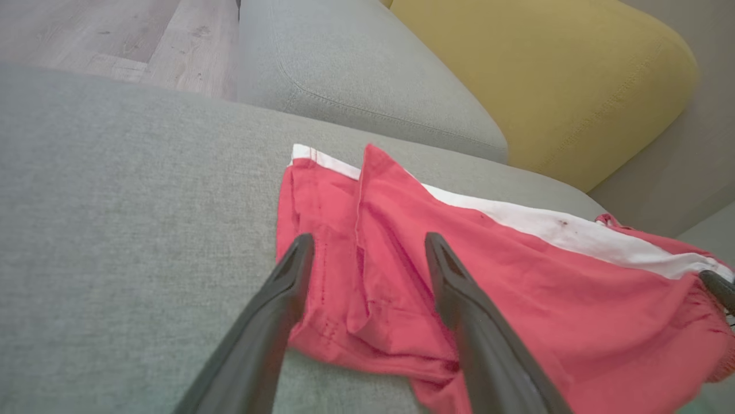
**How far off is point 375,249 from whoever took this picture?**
16 cm

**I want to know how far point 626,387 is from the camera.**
15 cm

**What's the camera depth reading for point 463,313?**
8 cm

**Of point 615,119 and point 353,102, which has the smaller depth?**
Point 353,102

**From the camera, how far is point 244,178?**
18 cm

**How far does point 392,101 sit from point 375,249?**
39 cm

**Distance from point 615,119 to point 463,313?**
74 cm

